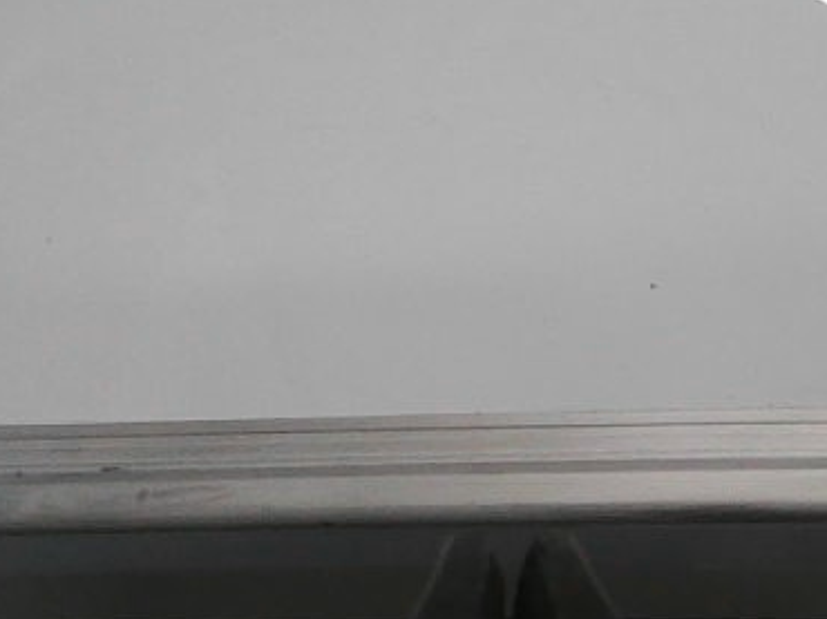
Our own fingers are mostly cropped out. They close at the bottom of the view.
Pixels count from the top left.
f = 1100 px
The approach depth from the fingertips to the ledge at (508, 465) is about 8.7 centimeters.
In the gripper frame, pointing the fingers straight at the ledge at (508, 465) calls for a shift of 0.2 centimeters right and 3.1 centimeters down.
